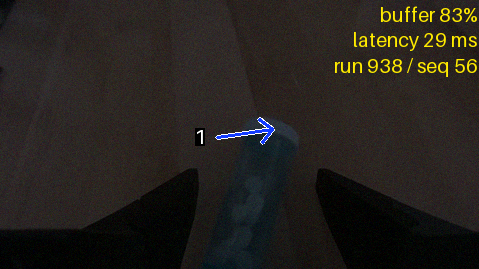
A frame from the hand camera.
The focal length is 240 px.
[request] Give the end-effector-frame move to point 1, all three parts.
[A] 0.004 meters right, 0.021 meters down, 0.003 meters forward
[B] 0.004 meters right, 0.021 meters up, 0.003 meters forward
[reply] [B] 0.004 meters right, 0.021 meters up, 0.003 meters forward
